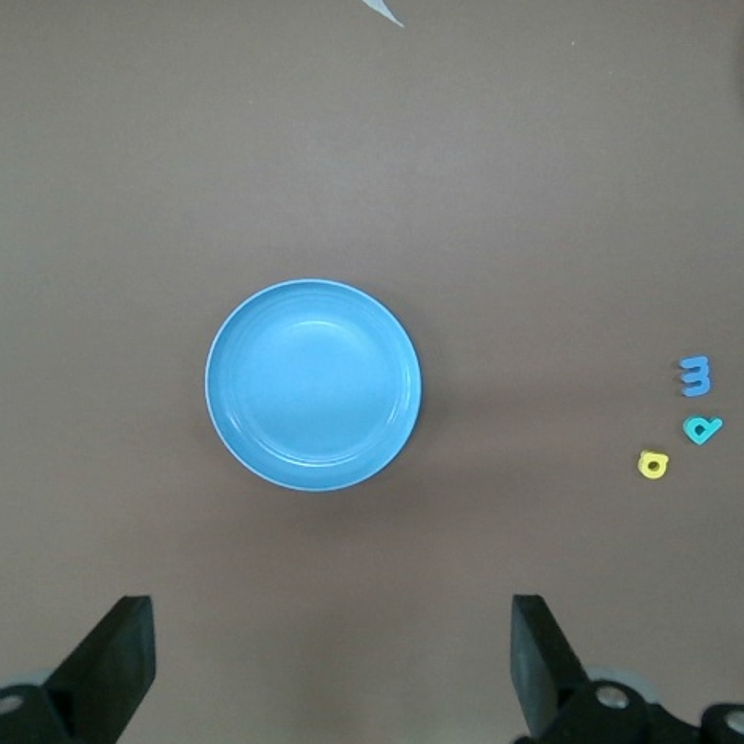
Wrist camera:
1. What's the distance from my viewpoint to the glossy round blue plate at (312, 386)?
Options: 33.9 cm | 20.0 cm | 57.4 cm | 11.8 cm
57.4 cm
2. Wider than 50 cm? I mean the glossy round blue plate at (312, 386).
Options: No | Yes
No
